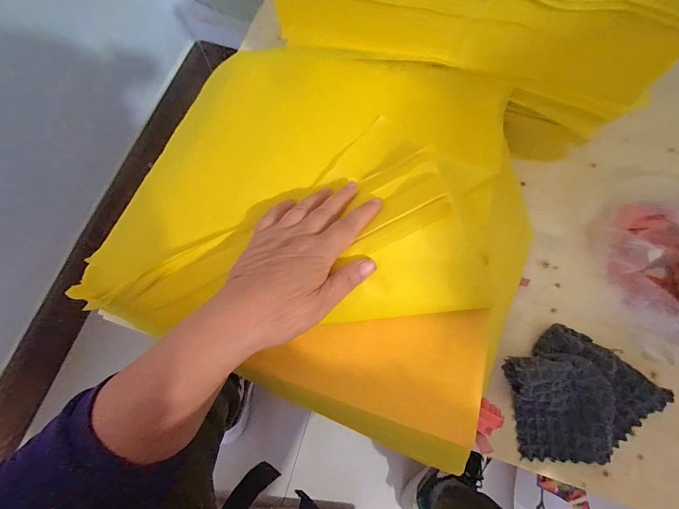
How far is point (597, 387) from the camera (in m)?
0.28
